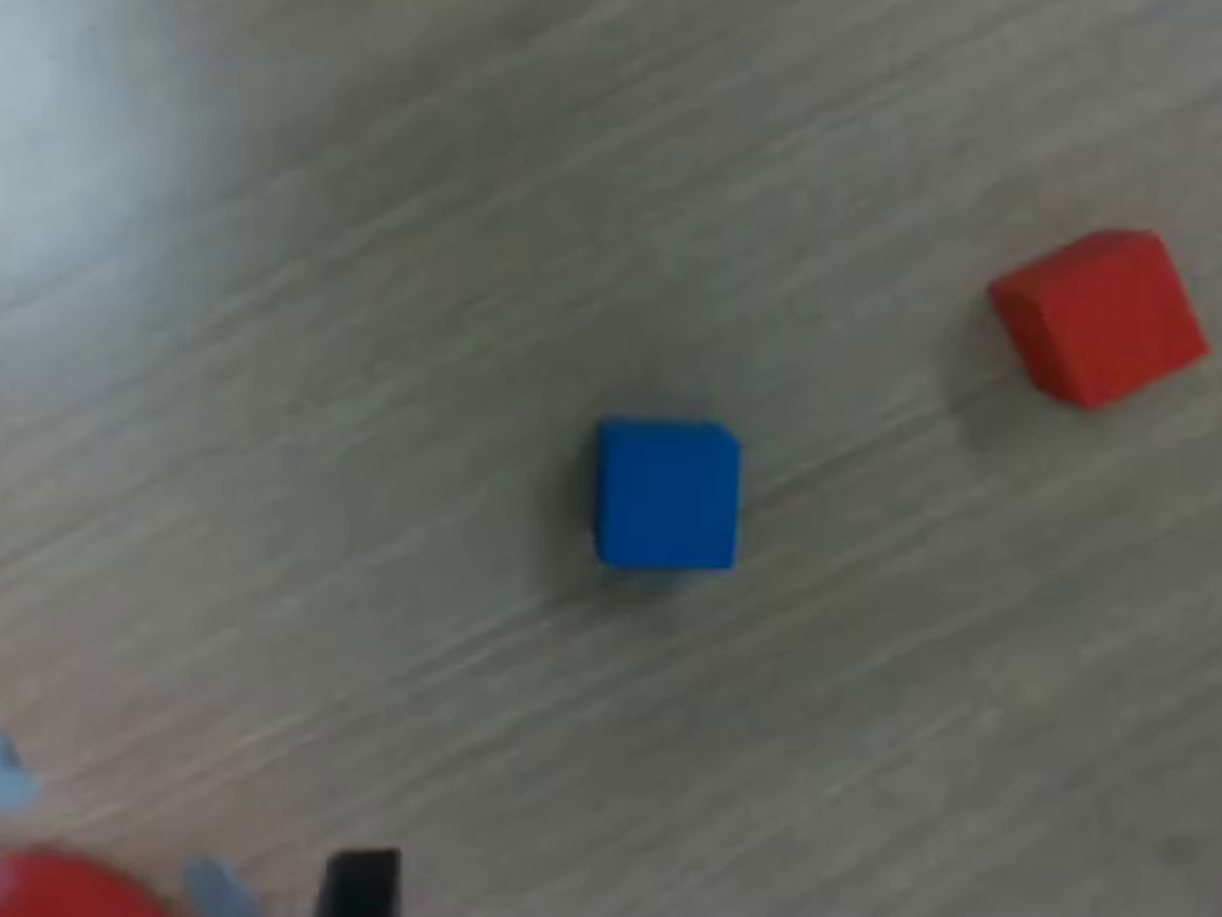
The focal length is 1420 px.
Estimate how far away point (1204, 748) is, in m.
0.30
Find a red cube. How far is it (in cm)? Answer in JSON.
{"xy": [1099, 320], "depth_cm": 26.7}
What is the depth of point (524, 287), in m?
0.29
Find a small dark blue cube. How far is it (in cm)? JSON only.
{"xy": [669, 473], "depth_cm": 26.8}
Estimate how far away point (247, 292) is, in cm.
28.9
